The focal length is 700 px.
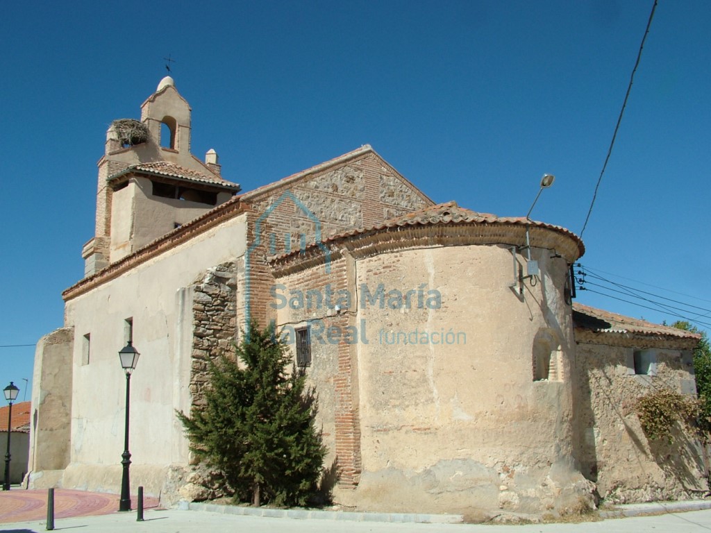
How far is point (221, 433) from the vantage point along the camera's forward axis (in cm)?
1370

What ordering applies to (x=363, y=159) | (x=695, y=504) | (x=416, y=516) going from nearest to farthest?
1. (x=416, y=516)
2. (x=695, y=504)
3. (x=363, y=159)

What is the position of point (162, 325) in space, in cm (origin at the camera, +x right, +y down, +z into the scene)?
(-494, 152, 1795)

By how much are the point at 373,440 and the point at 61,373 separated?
1444 centimetres

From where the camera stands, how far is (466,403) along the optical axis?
12633 millimetres

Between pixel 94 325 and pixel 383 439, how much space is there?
41.9 ft

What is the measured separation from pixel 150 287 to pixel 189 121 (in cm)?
1015

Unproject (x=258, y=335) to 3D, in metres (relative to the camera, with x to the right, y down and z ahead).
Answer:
(-2.03, 1.45, 14.69)

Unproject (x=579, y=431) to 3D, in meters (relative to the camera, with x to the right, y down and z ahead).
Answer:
(4.59, 3.38, 14.35)

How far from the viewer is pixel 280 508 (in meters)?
13.7

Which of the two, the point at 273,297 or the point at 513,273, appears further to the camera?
the point at 273,297

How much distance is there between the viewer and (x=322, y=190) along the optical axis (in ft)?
59.0

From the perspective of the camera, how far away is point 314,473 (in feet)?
45.5

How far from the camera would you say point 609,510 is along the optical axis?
535 inches

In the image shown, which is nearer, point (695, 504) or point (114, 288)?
point (695, 504)

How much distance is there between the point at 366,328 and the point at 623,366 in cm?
631

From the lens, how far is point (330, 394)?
560 inches

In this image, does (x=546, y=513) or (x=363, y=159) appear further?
(x=363, y=159)

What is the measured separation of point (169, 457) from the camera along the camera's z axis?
1638 cm

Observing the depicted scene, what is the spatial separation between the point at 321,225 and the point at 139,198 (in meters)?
8.49

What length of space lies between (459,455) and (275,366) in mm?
4257

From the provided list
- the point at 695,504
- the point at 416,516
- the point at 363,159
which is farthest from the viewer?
the point at 363,159

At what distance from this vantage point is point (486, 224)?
13188 mm
